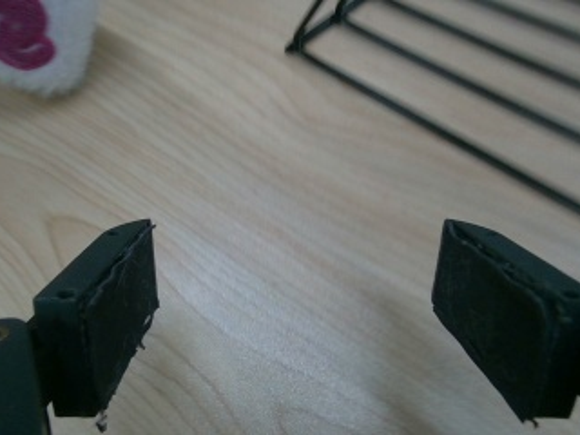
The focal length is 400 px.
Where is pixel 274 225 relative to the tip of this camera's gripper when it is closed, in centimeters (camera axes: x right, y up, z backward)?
(-0.6, 0.4, -2.1)

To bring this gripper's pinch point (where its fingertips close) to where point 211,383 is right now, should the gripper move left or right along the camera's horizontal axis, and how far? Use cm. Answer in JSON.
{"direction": "left", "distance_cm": 2.2}

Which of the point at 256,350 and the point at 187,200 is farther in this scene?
the point at 187,200

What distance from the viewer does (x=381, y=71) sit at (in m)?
0.18

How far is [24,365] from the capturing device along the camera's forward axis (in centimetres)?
5.0

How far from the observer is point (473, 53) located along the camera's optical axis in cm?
18.4

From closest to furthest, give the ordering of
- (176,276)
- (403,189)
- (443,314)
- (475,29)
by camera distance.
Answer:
(443,314)
(176,276)
(403,189)
(475,29)

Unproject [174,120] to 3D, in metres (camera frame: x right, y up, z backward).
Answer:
(-0.047, 0.039, -0.157)

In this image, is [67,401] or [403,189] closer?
[67,401]

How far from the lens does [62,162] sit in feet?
0.47

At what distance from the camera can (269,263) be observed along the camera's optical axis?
0.415 feet

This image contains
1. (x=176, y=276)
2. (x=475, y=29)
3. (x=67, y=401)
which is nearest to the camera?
(x=67, y=401)

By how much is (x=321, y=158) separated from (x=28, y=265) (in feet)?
0.35

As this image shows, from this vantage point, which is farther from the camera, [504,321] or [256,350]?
[256,350]

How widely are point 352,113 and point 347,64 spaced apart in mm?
30

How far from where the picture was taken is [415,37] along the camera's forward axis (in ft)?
0.62

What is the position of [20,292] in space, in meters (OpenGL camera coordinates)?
(-0.084, -0.024, -0.117)

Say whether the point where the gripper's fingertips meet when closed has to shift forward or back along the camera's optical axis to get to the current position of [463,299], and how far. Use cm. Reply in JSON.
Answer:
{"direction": "back", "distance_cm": 2.7}

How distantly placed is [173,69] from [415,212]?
0.395 ft

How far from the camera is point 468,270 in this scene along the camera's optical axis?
8.3 cm

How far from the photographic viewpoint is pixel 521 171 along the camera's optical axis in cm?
15.0

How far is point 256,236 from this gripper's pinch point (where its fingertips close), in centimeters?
2.2

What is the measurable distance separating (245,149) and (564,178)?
0.12 metres

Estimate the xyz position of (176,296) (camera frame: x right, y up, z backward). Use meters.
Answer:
(-0.035, -0.024, -0.119)

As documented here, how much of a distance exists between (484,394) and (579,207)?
0.253ft

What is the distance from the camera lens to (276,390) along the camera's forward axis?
0.11 m

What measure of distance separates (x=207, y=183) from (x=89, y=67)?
88 mm
